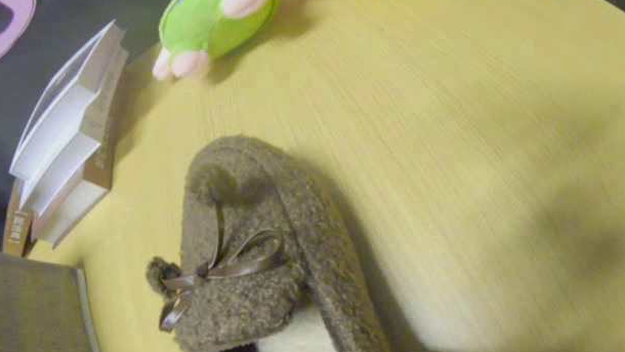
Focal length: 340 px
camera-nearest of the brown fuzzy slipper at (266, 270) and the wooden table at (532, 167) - The brown fuzzy slipper
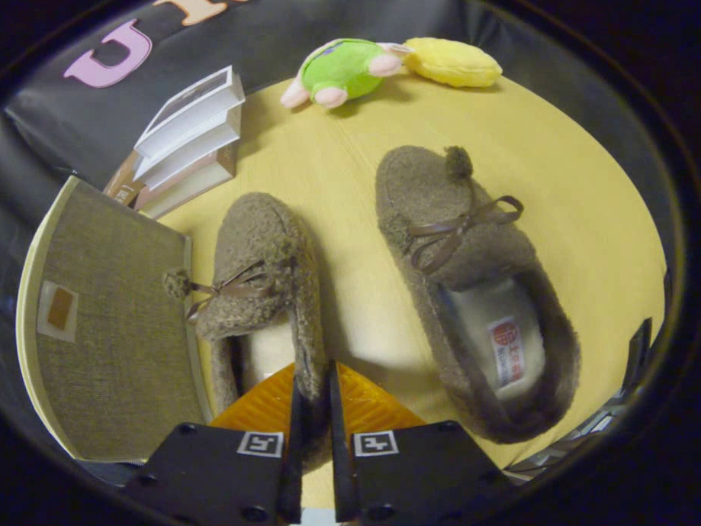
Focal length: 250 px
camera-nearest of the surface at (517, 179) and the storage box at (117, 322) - The storage box at (117, 322)
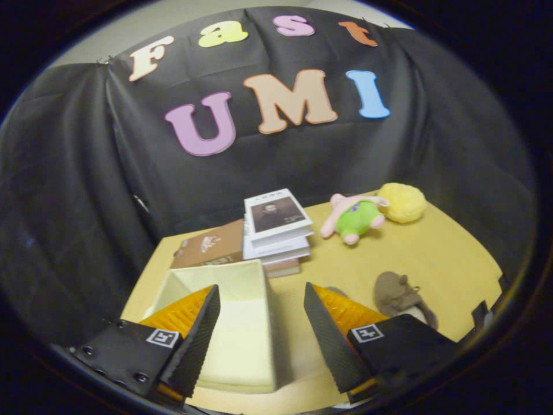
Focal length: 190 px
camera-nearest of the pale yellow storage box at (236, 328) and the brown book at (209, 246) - The pale yellow storage box
